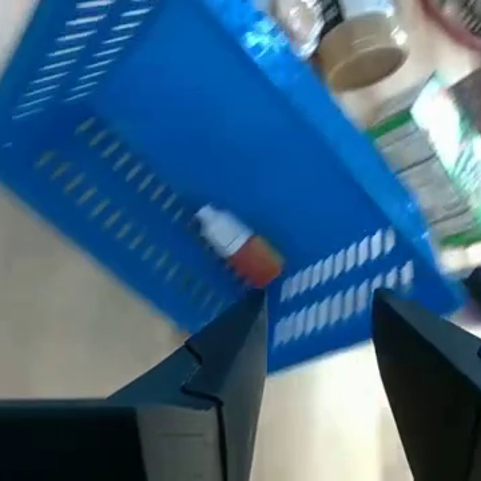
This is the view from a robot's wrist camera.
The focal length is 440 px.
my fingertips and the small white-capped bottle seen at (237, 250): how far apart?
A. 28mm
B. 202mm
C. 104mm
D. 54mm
C
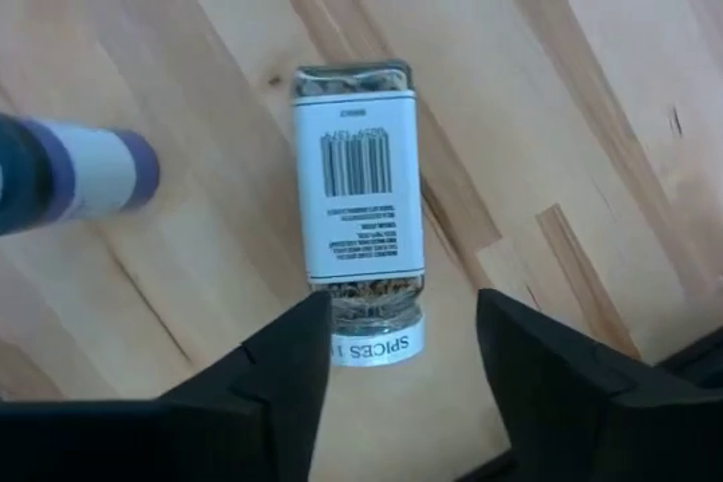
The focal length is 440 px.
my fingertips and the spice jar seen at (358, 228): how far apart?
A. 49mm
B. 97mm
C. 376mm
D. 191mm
A
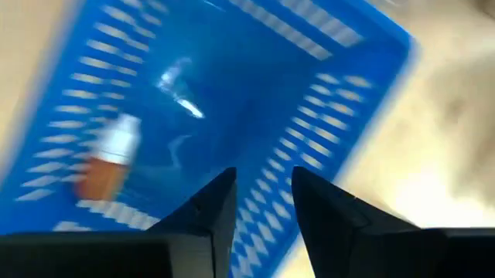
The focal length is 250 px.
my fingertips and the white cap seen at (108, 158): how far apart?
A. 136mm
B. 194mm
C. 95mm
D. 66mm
C
